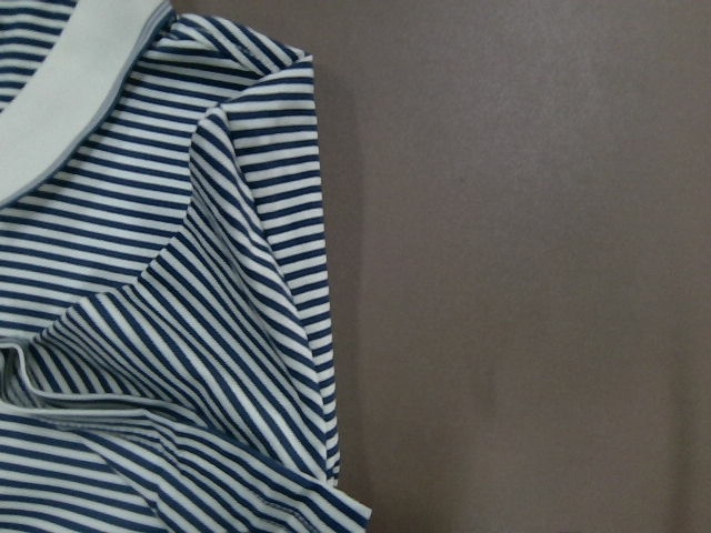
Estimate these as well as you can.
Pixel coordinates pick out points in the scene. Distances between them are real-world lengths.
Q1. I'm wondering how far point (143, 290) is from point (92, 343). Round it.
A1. 3 centimeters

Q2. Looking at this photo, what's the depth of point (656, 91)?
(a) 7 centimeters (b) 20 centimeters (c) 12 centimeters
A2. b

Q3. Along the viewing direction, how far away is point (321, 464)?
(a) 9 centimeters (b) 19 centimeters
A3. b

